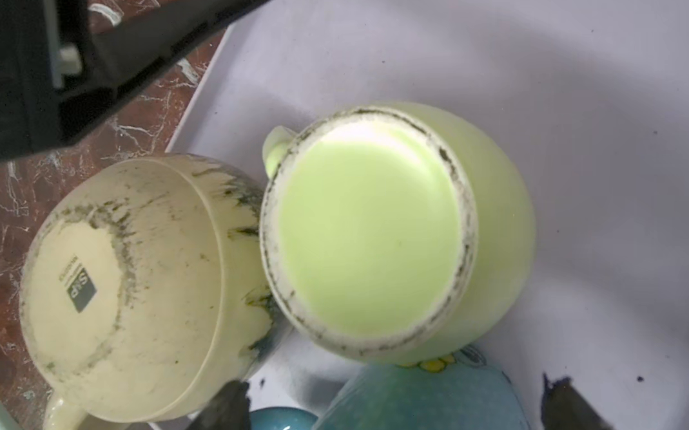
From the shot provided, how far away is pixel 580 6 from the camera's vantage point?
0.178 metres

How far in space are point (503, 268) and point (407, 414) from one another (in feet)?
0.165

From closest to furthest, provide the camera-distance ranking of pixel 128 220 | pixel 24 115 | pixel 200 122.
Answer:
pixel 24 115 → pixel 128 220 → pixel 200 122

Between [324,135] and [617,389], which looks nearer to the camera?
[324,135]

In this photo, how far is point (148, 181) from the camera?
6.70 inches

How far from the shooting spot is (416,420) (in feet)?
0.443

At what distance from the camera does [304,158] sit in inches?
4.56

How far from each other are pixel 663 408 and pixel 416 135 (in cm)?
15.0

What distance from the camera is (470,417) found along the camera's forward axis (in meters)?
0.144

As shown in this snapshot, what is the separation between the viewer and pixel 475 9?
0.197 m

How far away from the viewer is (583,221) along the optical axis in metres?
0.177

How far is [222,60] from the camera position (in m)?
0.245

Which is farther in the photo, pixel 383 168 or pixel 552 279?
pixel 552 279

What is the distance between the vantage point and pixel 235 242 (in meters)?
0.170

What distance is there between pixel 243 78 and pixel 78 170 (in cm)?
13.4

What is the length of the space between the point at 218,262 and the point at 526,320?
0.127m

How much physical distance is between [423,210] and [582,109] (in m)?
0.121

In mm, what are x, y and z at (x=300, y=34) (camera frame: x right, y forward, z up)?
(-24, 236, 95)

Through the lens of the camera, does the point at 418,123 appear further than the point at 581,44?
No

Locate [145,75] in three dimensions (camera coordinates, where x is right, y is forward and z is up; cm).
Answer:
(-4.8, 11.0, 3.3)

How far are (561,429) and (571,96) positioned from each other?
0.141 metres

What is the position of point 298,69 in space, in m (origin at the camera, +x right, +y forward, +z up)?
(-0.025, 0.236, 0.075)

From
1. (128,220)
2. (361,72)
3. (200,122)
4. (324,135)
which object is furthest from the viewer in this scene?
(200,122)
